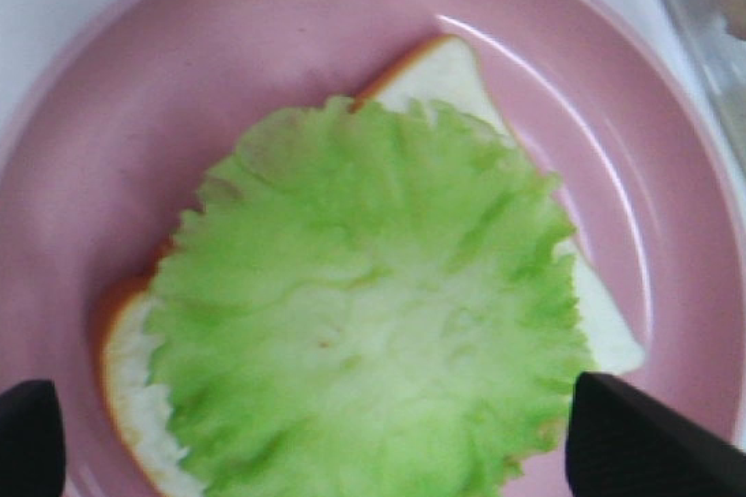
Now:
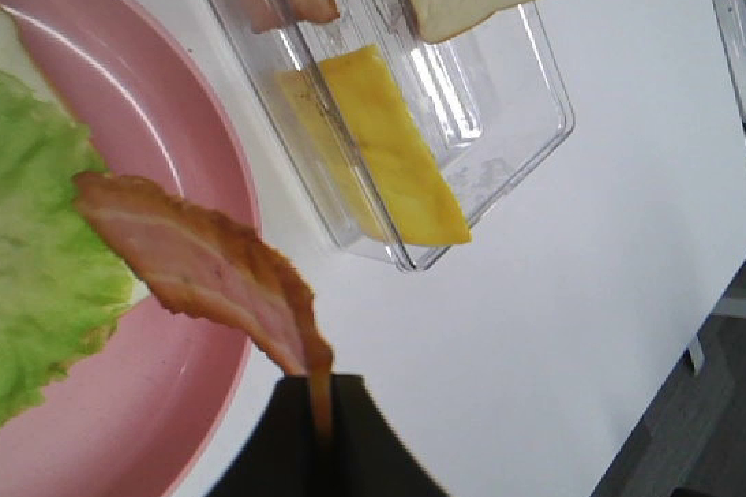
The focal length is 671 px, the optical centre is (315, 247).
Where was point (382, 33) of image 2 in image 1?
out of view
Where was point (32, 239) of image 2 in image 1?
[490, 310]
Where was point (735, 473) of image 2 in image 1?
out of view
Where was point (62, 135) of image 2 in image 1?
[528, 188]
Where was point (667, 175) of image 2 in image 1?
out of view
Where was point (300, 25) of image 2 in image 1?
out of view
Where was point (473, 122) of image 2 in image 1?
out of view
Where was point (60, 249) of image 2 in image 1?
[519, 321]
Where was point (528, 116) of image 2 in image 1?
out of view
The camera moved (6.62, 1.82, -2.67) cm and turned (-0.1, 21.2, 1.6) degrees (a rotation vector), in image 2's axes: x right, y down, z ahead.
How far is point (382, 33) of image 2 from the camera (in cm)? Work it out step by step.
In image 1: out of view, so can't triangulate
Depth: about 32.3 cm
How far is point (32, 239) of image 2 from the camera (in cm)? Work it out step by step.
In image 1: (490, 310)
Lens distortion: small
Corrected for the turn = (490, 310) rotated by (0.1, -21.2, -1.6) degrees = (239, 306)
Parallax in x = 239 - 32 = 207 px
Pixels from centre = 239 - 315 = -76 px
Depth = (focal length * move right - pixels from centre * move ahead) / parallax = (671 * 6.62 - (-76) * (-2.67)) / 207 = (4442.02 - 202.92) / 207 = 4239.1 / 207 = 20.5 cm
